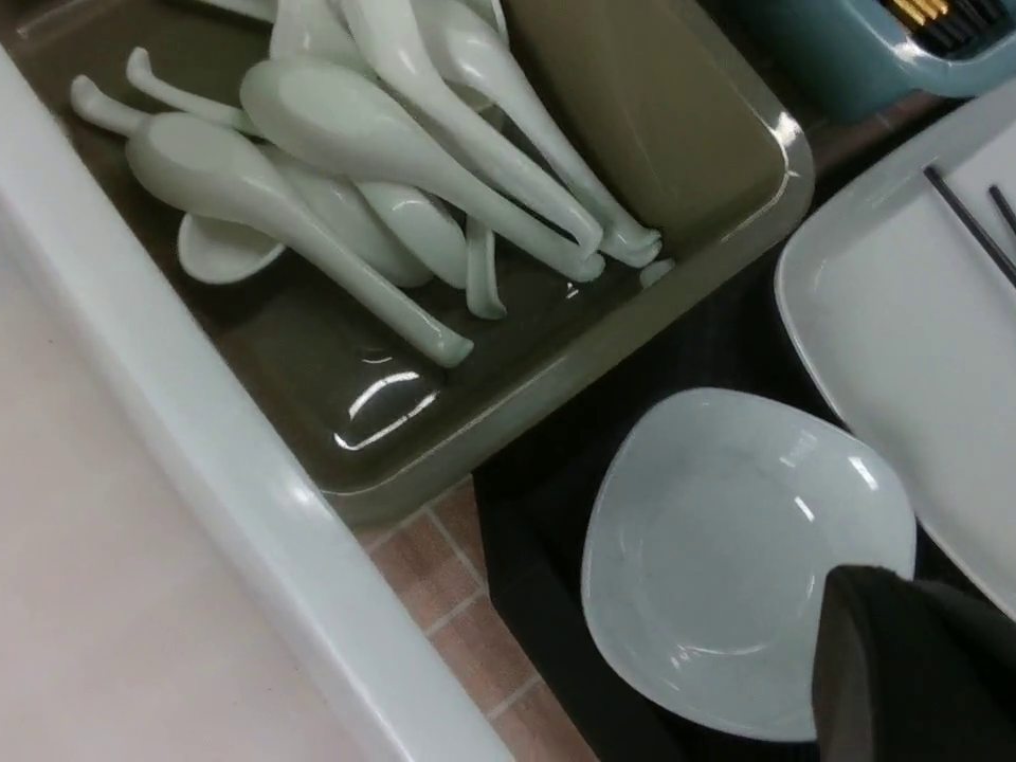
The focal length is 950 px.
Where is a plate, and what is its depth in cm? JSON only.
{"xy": [751, 499], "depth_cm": 39.1}
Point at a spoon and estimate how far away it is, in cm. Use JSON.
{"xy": [319, 109], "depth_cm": 35.4}
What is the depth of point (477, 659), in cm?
36.3
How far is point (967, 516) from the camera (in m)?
0.405
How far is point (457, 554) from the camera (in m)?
0.371
